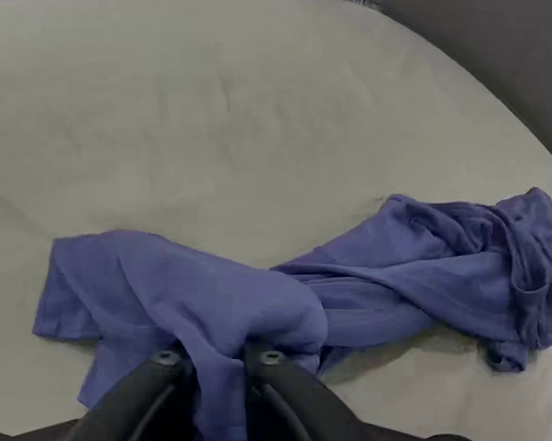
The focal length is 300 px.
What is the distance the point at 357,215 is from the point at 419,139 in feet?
0.673

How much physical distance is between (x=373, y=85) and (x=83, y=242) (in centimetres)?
47.3

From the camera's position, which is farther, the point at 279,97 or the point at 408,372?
the point at 279,97

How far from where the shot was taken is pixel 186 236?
201 mm

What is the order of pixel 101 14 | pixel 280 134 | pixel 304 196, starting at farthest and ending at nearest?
pixel 101 14 > pixel 280 134 > pixel 304 196

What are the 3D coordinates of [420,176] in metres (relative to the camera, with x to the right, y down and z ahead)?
(0.170, -0.048, 0.324)

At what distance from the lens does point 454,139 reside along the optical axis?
42.2cm

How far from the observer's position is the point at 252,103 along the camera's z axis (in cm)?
32.3

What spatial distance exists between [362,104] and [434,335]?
31.5 cm

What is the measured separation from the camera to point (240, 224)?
22.0 centimetres

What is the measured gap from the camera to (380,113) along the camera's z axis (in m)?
0.393

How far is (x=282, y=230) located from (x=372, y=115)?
0.821 ft

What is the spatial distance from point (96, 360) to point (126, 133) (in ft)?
0.688

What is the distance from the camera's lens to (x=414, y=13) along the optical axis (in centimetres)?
97.1

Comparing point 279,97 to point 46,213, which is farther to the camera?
point 279,97

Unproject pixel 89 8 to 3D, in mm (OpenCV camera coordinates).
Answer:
(-407, -502, 478)

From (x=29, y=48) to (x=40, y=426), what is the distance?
538 mm

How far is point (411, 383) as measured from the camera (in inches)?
6.86

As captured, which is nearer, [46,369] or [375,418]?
[46,369]

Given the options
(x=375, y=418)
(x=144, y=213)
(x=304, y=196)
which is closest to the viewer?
(x=375, y=418)

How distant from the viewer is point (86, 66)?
0.308 m

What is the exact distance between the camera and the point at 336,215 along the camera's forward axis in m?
0.250

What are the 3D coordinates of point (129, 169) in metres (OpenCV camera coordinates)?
(-0.120, -0.043, 0.223)
